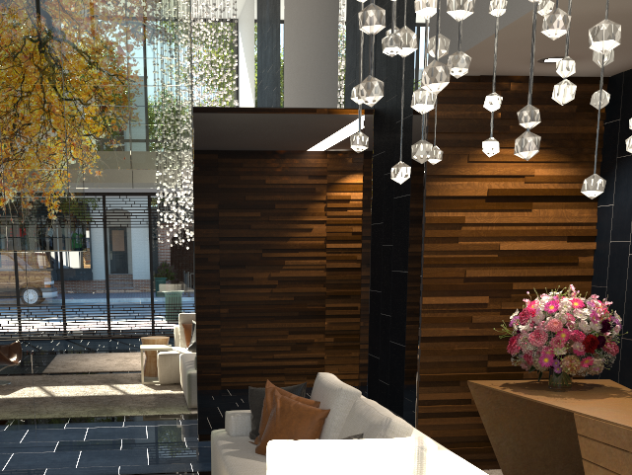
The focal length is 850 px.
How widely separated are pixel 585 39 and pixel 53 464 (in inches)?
184

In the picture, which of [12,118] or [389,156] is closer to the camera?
[12,118]

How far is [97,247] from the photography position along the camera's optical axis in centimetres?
714

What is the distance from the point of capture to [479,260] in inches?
250

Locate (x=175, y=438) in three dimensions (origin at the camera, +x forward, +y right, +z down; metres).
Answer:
(7.23, -1.23, 1.73)

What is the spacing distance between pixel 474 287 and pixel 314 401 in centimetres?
177

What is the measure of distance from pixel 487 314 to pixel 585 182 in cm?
499

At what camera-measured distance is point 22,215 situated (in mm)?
6147

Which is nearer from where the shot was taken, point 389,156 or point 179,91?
point 179,91

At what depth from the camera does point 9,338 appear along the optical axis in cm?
697

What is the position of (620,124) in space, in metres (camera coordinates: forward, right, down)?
(6.33, 2.06, -0.72)

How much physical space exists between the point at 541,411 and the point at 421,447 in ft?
9.50

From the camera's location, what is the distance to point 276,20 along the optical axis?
7.48 metres

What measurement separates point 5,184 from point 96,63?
105 cm

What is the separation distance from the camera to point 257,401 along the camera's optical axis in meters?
5.47

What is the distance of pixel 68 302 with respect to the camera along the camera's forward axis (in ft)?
23.2

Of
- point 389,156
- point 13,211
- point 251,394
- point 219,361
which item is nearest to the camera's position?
point 251,394

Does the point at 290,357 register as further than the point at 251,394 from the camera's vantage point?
Yes

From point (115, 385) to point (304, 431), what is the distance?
283 cm

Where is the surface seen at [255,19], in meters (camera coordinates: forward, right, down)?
(7.45, -0.51, -1.71)

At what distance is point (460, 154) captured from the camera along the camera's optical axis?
634 cm

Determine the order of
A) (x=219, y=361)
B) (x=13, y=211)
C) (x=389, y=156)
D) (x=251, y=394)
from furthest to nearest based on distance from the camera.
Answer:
(x=219, y=361), (x=389, y=156), (x=13, y=211), (x=251, y=394)

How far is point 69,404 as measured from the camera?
23.2 feet
